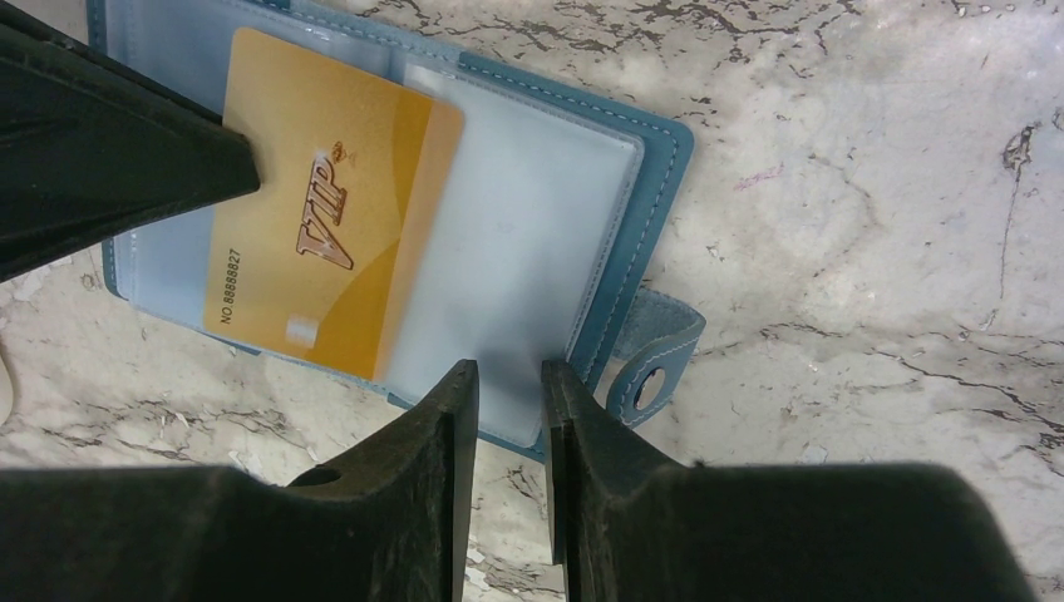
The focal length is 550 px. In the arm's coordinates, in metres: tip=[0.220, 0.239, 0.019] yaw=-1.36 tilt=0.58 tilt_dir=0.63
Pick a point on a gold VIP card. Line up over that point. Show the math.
Gold VIP card: at (319, 238)
Spot straight below the gripper: (514, 365)
Gap right in the image ~ -0.050 m
Gap up in the image ~ 0.036 m
Image right, in the arm's axes = (cos(yaw), sin(yaw)) = (cos(-1.36), sin(-1.36)) = (0.209, -0.978)
Image up, in the arm's axes = (-sin(yaw), cos(yaw)) = (0.978, 0.209)
Move = gap right * image right + gap up * image up = -0.050 * (0.209, -0.978) + 0.036 * (0.978, 0.209) = (0.025, 0.056) m
New position = tip + move = (0.220, 0.239) + (0.025, 0.056) = (0.245, 0.295) m
Length of the move = sqrt(0.025**2 + 0.056**2) = 0.061 m
Lined up already (within 0.02 m)? 0.061 >= 0.02, so no
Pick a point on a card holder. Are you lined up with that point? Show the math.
Card holder: at (570, 162)
Spot straight below the gripper: (514, 365)
Gap right in the image ~ 0.015 m
Gap up in the image ~ 0.056 m
Image right, in the arm's axes = (cos(yaw), sin(yaw)) = (cos(-1.36), sin(-1.36)) = (0.209, -0.978)
Image up, in the arm's axes = (-sin(yaw), cos(yaw)) = (0.978, 0.209)
Move = gap right * image right + gap up * image up = 0.015 * (0.209, -0.978) + 0.056 * (0.978, 0.209) = (0.058, -0.003) m
New position = tip + move = (0.220, 0.239) + (0.058, -0.003) = (0.278, 0.236) m
Length of the move = sqrt(0.058**2 + (-0.003)**2) = 0.058 m
Lined up (within 0.02 m)? 0.058 >= 0.02, so no
